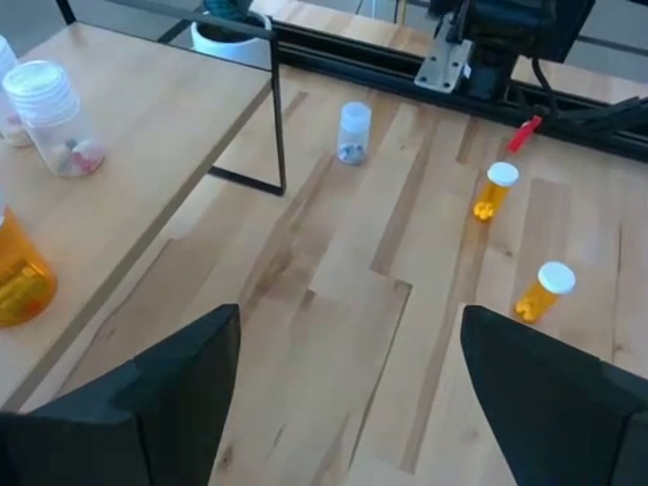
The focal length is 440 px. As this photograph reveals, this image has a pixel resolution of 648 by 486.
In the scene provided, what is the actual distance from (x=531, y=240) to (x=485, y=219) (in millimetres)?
49

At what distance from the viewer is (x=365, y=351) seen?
362mm

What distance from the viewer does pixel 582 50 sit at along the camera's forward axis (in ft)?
7.21

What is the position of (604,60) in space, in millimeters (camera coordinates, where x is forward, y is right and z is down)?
(2155, 1366, -893)

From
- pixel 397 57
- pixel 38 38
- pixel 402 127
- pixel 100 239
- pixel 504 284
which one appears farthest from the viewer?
pixel 38 38

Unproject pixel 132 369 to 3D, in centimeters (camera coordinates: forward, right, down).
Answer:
(7.0, -3.1, 2.0)

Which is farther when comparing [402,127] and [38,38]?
[38,38]

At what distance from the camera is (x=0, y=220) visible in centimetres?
17.3

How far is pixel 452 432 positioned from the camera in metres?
0.33

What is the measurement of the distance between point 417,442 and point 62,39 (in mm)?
434

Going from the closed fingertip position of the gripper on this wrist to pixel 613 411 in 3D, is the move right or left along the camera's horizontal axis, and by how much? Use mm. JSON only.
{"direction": "right", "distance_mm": 33}

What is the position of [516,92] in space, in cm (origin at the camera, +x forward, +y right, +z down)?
(55.6, 24.2, -19.0)

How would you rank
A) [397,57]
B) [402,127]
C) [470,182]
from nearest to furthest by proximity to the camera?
[470,182]
[402,127]
[397,57]

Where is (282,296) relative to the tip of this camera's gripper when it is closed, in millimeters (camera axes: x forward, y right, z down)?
(279, -44, 27)

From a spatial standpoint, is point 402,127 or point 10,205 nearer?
point 10,205

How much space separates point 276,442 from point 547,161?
0.43 m

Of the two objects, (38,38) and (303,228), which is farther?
(38,38)

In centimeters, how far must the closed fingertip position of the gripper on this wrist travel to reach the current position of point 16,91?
23.7

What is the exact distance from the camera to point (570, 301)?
40.1cm

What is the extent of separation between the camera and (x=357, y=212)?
1.485ft

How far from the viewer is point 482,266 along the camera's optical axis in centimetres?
42.0

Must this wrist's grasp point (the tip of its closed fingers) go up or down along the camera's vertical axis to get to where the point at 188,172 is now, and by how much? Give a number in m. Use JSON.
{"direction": "up", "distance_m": 0.065}

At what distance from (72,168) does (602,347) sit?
1.417 ft

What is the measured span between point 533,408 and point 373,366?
0.28 metres

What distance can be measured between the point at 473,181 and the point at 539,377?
441mm

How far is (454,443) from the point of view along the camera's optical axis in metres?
0.32

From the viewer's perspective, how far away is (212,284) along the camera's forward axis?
1.288 ft
